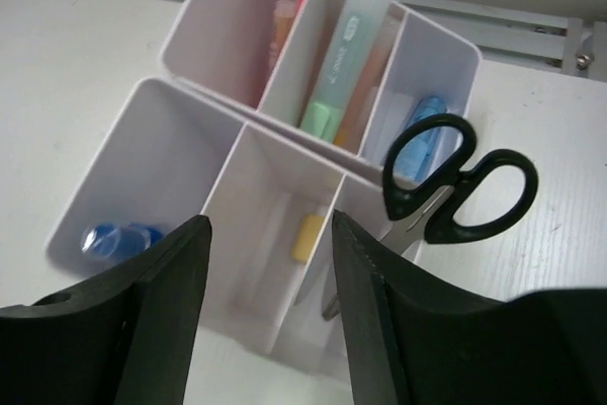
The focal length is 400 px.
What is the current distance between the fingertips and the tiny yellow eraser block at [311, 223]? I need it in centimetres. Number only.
13.4
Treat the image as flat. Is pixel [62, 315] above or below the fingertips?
below
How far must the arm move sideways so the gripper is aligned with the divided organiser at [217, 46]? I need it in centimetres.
3.2 left
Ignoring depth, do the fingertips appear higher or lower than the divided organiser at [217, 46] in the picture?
lower
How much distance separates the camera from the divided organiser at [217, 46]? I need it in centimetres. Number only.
21.9
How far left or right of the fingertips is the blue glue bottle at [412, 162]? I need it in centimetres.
9.2 right
